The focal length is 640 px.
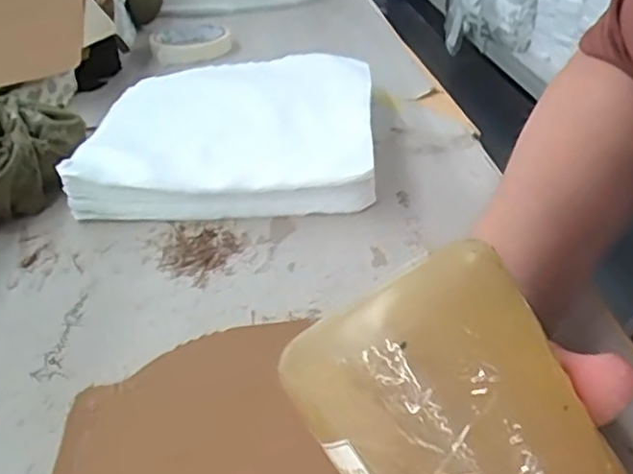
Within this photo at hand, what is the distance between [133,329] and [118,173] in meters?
0.129

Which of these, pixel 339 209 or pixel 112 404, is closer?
pixel 112 404

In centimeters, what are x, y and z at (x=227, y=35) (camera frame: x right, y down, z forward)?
(-10.5, -23.5, 74.8)

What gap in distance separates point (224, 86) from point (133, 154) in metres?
0.140

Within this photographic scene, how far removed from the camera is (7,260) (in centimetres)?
39.8

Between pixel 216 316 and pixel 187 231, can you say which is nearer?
pixel 216 316

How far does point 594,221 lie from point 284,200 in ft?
0.630

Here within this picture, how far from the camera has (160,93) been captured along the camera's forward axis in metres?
0.551

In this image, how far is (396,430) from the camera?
142 mm

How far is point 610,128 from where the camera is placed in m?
0.322

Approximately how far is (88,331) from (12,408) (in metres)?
0.057

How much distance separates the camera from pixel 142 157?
0.444 metres

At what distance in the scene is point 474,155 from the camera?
49.4 cm

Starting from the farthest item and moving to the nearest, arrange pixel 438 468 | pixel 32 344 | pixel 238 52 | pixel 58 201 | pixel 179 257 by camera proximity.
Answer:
1. pixel 238 52
2. pixel 58 201
3. pixel 179 257
4. pixel 32 344
5. pixel 438 468

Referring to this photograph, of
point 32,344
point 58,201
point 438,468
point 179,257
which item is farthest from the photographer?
point 58,201

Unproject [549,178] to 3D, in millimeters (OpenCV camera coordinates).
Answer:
(109, -27, 303)

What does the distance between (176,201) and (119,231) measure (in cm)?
4.4

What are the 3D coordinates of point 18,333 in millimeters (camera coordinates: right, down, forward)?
(-162, 52, 343)

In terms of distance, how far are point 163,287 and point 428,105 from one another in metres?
0.318

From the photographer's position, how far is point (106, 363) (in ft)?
1.057

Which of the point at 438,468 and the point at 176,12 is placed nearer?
the point at 438,468

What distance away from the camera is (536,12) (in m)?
2.511

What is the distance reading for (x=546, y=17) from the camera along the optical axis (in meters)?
2.474
